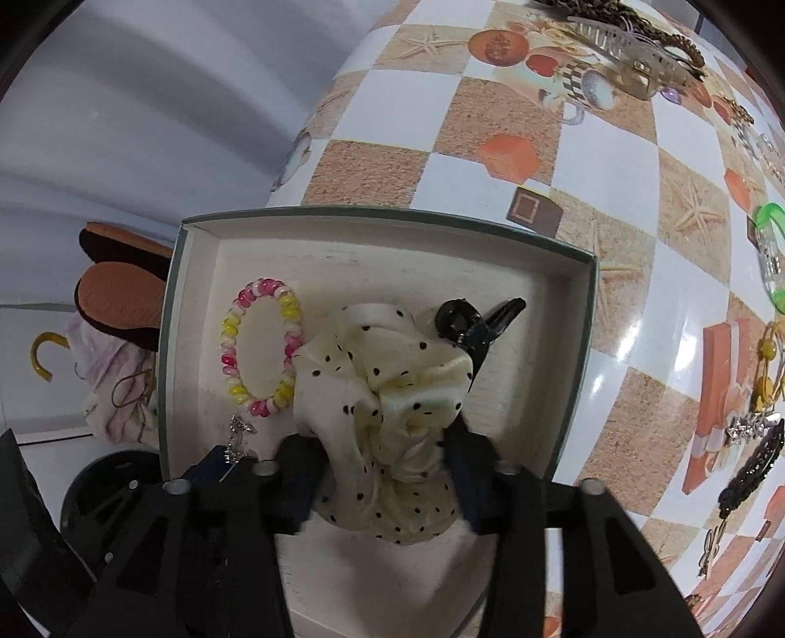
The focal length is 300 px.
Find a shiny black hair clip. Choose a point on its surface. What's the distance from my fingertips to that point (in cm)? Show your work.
Where the fingertips would meet: pixel (386, 418), depth ≈ 12.9 cm
Shiny black hair clip: pixel (473, 326), depth ≈ 10.8 cm
Ahead = object depth - fingertip depth = 10.8 - 12.9 = -2.1 cm
Right of the fingertips ≈ 3.2 cm
Down from the fingertips ≈ -4.0 cm
Distance = √(ahead² + right² + down²) = √((-2.1)² + 3.2² + (-4.0)²) = 5.5 cm
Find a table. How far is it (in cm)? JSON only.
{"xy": [442, 122], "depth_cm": 13.2}
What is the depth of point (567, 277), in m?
0.102
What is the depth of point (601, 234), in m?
0.109
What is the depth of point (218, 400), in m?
0.173
